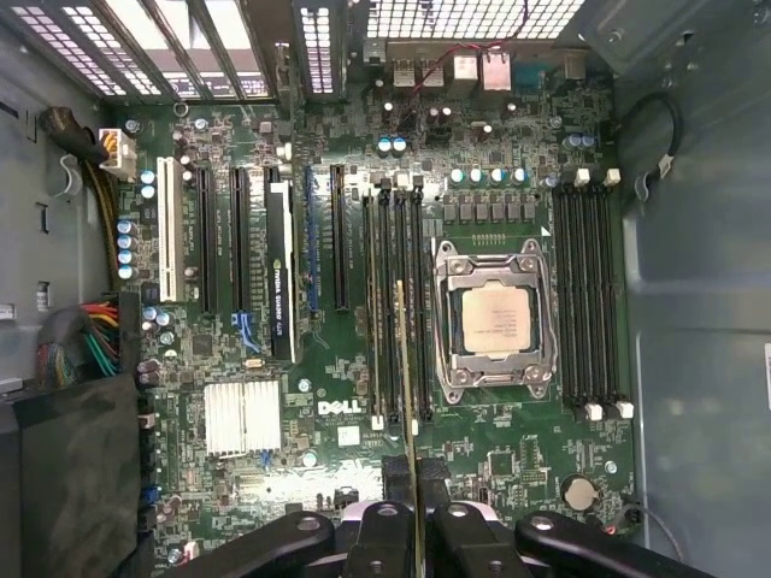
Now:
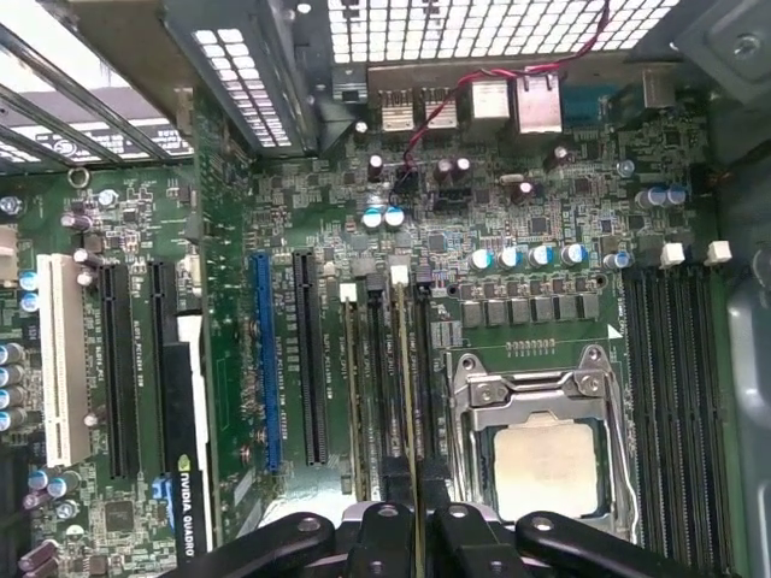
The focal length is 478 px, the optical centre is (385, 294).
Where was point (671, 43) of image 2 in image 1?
[579, 36]
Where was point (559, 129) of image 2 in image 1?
[509, 88]
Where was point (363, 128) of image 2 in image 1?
[380, 84]
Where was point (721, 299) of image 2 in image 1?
[617, 212]
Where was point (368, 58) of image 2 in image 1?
[388, 35]
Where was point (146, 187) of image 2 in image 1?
[227, 118]
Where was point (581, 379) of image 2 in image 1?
[521, 260]
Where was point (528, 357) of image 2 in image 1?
[486, 245]
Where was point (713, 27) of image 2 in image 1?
[599, 25]
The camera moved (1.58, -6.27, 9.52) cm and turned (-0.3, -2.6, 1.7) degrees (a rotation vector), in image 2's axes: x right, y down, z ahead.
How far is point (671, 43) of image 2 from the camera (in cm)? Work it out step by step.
In image 1: (579, 36)
Lens distortion: small
Without the rotation = (579, 36) rotated by (0.3, 2.6, -1.7) degrees = (597, 22)
Disparity in x = 597 - 671 = -74 px
Pixels from centre = 597 - 385 = 212 px
Depth = (focal length · move right - pixels from centre · move ahead) / disparity = (478 · 1.58 - 212 · 9.52) / (-74) = (755.24 - 2018.24) / (-74) = -1263 / (-74) = 17.1 cm
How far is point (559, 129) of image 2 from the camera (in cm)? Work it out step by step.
In image 1: (509, 88)
Lens distortion: small
Without the rotation = (509, 88) rotated by (0.3, 2.6, -1.7) degrees = (526, 78)
Disparity in y = 78 - 129 = -51 px
Pixels from centre = 78 - 294 = -216 px
Depth = (focal length · move down - pixels from centre · move ahead) / disparity = (478 · (-6.27) - (-216) · 9.52) / (-51) = (-2997.06 - (-2056.32)) / (-51) = -940.74 / (-51) = 18.4 cm
